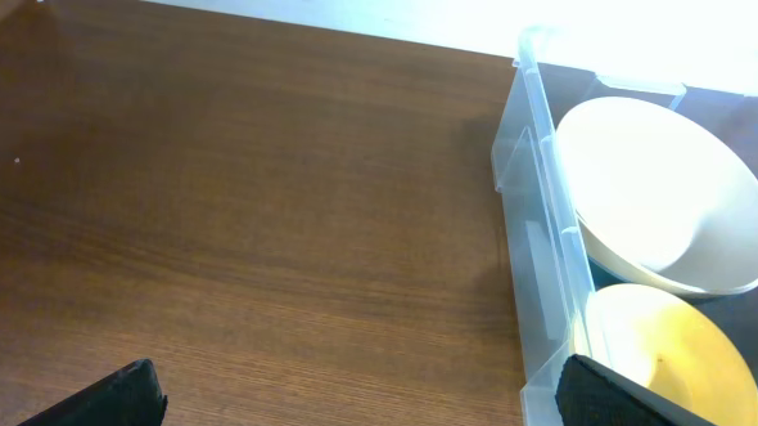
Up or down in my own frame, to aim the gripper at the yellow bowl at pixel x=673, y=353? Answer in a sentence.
In gripper coordinates, the vertical direction toward the yellow bowl at pixel x=673, y=353 is down.
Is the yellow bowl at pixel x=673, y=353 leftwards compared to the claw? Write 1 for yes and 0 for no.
0
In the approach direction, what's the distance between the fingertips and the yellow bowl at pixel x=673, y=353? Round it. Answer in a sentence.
To be level with the yellow bowl at pixel x=673, y=353, the gripper must still advance 7 inches.
